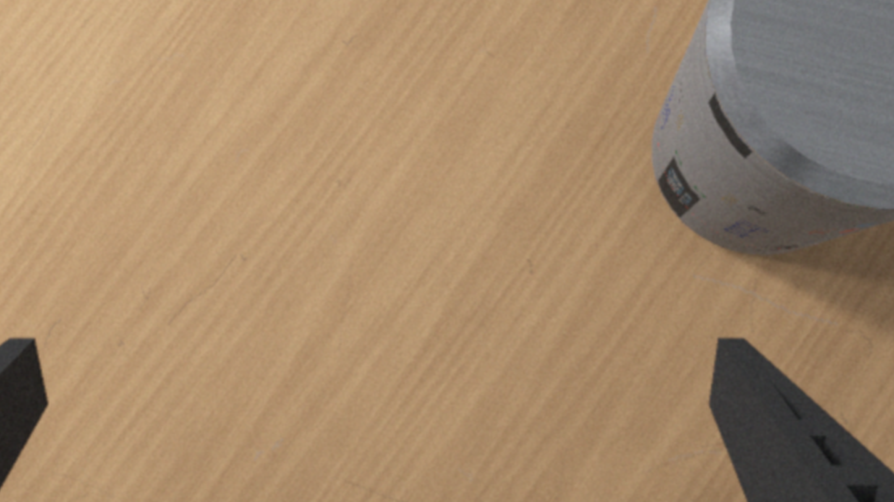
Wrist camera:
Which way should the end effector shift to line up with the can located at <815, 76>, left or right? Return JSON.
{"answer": "right"}
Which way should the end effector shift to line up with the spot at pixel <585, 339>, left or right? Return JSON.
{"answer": "right"}
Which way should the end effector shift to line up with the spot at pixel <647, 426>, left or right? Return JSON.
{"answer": "right"}
